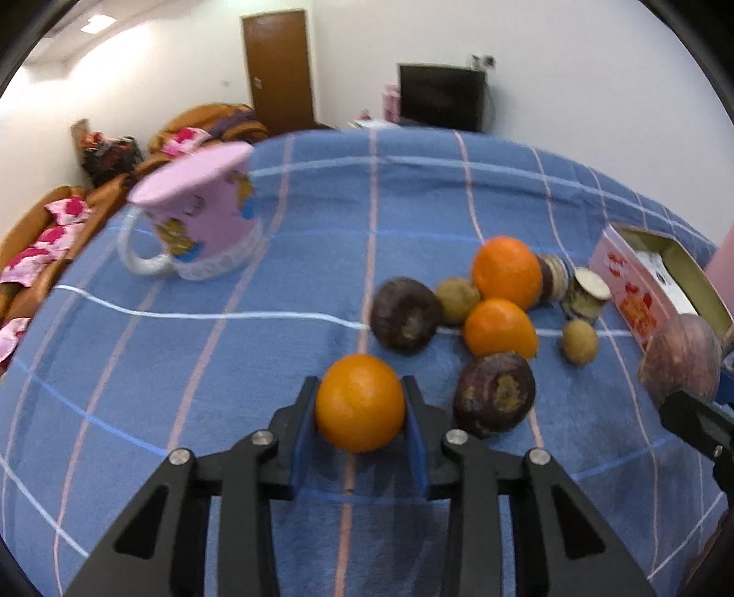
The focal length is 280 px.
1. What is the depth value of the orange at pixel (360, 405)? Give it in millimetres.
94 mm
2. Before the grasp: does the orange at pixel (360, 405) fit within a 13 mm grip aperture?
no
3. Which is the far one, the small brown fruit at pixel (579, 340) or the pink cartoon mug?
the pink cartoon mug
